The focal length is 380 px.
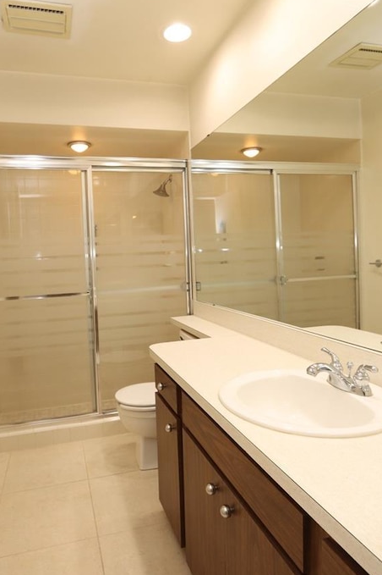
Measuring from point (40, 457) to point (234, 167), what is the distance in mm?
2314

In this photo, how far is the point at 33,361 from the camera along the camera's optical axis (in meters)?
2.92

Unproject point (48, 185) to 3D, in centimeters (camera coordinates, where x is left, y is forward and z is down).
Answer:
(112, 283, -80)

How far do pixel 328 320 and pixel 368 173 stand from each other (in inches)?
23.4

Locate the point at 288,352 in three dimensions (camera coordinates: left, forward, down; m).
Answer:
(-0.45, 1.80, 0.30)

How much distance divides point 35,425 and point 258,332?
1.85 m

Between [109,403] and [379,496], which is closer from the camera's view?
[379,496]

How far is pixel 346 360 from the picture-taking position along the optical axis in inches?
57.5

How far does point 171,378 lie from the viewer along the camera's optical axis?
62.0 inches

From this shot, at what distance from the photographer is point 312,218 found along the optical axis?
5.71 feet

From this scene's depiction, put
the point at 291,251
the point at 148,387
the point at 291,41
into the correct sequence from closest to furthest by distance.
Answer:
the point at 291,41 → the point at 291,251 → the point at 148,387

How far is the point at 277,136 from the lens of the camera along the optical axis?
1887mm

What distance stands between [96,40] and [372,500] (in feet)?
7.98

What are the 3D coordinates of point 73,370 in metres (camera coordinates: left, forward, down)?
(0.97, 3.01, 0.67)

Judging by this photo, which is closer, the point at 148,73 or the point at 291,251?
the point at 291,251

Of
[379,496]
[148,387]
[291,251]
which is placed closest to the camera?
[379,496]

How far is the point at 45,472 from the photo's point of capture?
7.75 ft

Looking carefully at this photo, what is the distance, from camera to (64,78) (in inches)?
98.3

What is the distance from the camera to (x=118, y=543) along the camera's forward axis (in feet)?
5.77

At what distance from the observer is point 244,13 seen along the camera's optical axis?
1.94 metres

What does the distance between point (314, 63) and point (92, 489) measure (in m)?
2.41

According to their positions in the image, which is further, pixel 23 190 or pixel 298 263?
pixel 23 190

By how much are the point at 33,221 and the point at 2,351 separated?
1029mm
